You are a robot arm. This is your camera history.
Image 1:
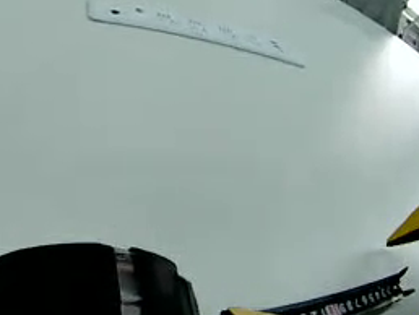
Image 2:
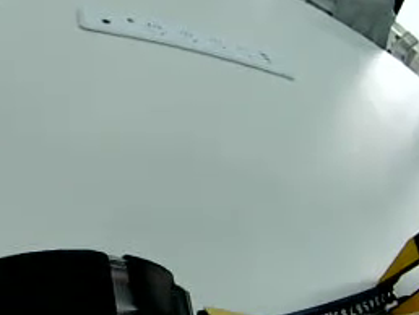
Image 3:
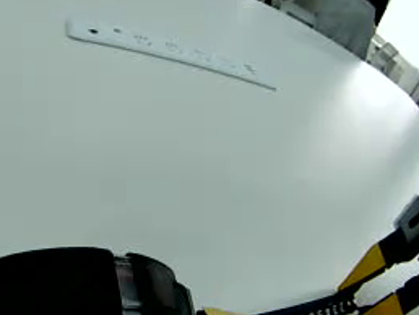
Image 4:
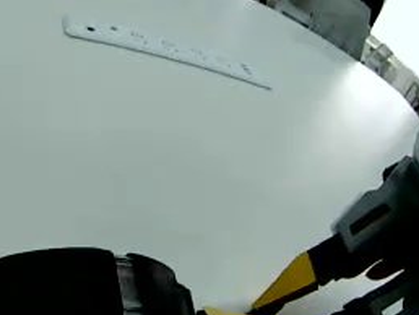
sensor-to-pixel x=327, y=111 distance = 58 centimeters.
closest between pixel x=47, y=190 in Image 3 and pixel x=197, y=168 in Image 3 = Pixel x=47, y=190 in Image 3.
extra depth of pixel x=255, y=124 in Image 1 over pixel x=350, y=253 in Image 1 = 5 centimeters.
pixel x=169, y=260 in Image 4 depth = 21 centimeters.
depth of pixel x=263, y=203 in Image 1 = 26 centimeters.
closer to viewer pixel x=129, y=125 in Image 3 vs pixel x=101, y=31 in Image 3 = Pixel x=129, y=125 in Image 3.
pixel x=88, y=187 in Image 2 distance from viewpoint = 20 centimeters.
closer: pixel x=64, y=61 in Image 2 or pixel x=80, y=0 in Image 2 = Pixel x=64, y=61 in Image 2.
